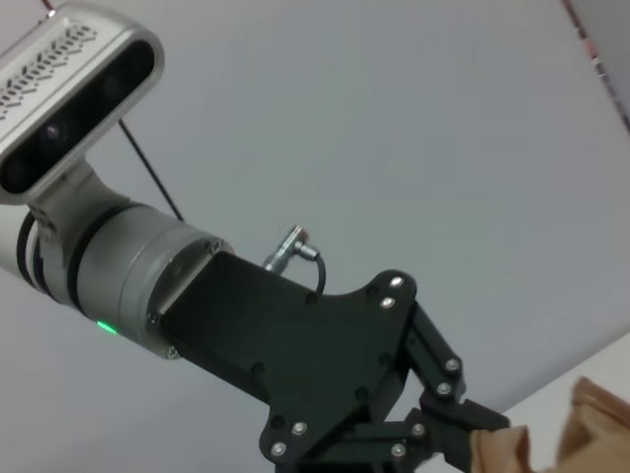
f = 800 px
Give the depth of pixel (363, 227) relative to the camera. (in inches)
29.1 inches
Tell me how far into the scene pixel (169, 420) sits, measured from the camera. (in inches)
28.3 inches
What's the distance from my viewpoint to pixel (127, 426), in inches?
28.0 inches
